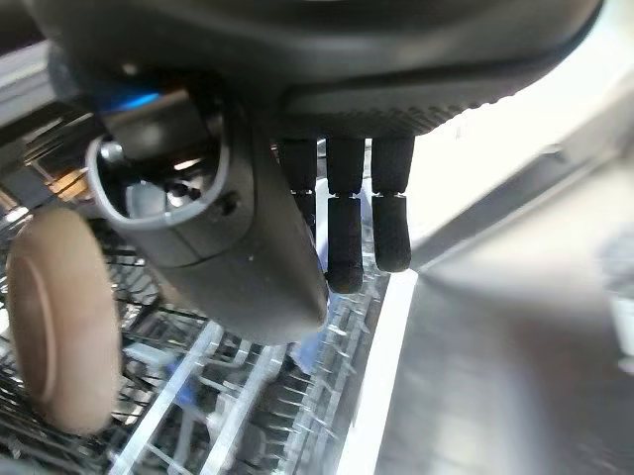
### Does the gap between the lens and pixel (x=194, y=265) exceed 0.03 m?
Yes

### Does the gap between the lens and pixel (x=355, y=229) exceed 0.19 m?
No

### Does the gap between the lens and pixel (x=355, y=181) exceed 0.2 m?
No

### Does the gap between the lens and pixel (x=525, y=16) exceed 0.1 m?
No

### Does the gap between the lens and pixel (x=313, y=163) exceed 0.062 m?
Yes

